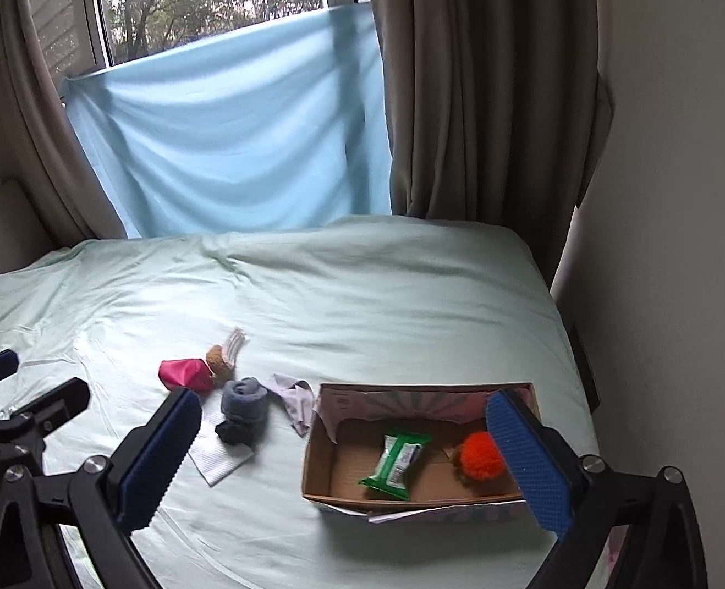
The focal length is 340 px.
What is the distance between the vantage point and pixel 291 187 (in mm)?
1103

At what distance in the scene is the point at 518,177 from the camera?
839 mm

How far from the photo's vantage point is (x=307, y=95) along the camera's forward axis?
881 millimetres

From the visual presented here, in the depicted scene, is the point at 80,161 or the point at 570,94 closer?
the point at 570,94

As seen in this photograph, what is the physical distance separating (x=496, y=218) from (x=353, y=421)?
2.355 ft

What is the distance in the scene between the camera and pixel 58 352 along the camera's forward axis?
652mm

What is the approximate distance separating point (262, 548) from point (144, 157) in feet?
4.252

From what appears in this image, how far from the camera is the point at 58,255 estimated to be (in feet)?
3.058

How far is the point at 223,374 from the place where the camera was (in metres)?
0.598

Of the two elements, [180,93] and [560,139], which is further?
[180,93]

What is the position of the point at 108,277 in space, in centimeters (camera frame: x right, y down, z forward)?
(-82.4, -5.7, 86.9)

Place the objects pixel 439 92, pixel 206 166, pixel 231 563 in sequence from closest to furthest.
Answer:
1. pixel 231 563
2. pixel 439 92
3. pixel 206 166

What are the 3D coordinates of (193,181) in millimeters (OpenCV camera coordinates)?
(-621, -423, 1088)

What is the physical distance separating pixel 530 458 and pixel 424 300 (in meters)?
0.630

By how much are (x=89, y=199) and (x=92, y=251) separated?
0.221 metres

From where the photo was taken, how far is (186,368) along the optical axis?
0.564 metres

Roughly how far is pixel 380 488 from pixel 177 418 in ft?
1.336

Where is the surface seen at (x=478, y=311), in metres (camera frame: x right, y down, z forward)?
(0.241, 0.035, 0.672)

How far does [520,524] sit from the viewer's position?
0.368 m

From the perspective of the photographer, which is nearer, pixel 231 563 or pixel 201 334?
pixel 231 563

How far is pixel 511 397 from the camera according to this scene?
0.106 metres

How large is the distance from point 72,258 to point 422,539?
4.680 ft

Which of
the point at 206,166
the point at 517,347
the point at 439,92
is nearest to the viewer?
the point at 517,347
